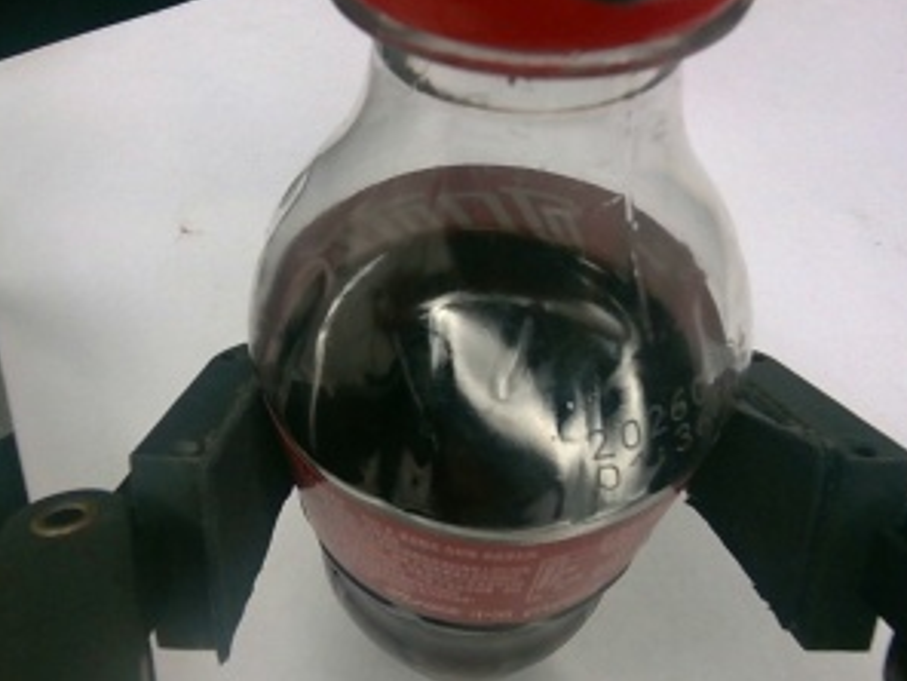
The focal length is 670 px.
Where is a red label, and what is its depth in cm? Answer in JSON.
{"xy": [467, 581], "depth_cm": 8.0}
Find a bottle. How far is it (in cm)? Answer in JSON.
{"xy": [500, 308], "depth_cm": 6.7}
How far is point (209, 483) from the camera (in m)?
0.071
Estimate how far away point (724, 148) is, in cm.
28.4
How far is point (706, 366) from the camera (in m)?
0.076
